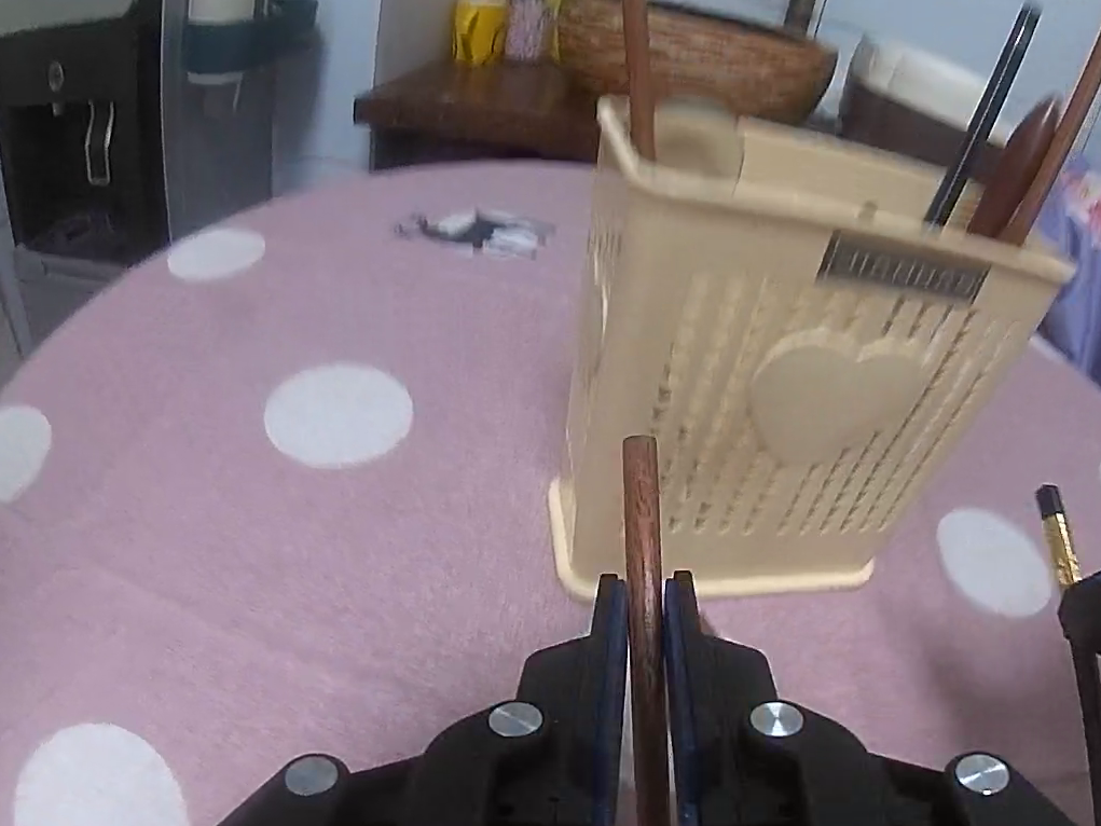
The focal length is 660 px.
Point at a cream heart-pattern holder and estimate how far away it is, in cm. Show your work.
Position in the image: (808, 391)
Opposite edges: (754, 426), (909, 343)
Size in pixels = √((909 - 754)² + (426 - 343)²) = 176 px
Physical size ≈ 5.1 cm
Distance = focal length × physical size / size in pixels = 660 × 5.1 / 176 = 19.1 cm
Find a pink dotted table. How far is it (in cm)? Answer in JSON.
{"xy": [215, 564], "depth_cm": 20.2}
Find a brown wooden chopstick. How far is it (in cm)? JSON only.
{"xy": [643, 499], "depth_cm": 13.5}
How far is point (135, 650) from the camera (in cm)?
16.6
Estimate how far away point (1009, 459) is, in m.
0.361
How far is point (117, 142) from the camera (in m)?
0.509
